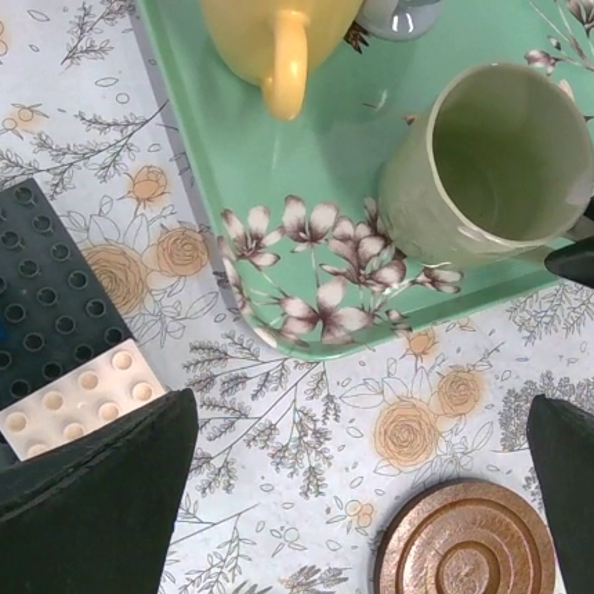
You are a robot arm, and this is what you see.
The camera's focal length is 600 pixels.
Q: Relative to where the hand is now, is the smooth green tray at <322, 282> left or right?
A: left
Q: Is the fingertip distance to the yellow handle at <285, 83> shorter than 35 centimetres? Return a boolean.
A: true
Q: side-to-side offset of the yellow ceramic mug at <272, 35> from fingertips
(Unit: centimeters) Round it. Write numbers in words.
A: left: four centimetres
Q: Robot, how far forward along the gripper's pointing direction is the yellow ceramic mug at <272, 35> from your fingertips, in centimeters? Round it. Write numbers in words.
A: eighteen centimetres
Q: So how far away from us is the smooth green tray at <322, 282> in this picture, in centimeters? Round it. Write numbers in words.
A: thirty-three centimetres
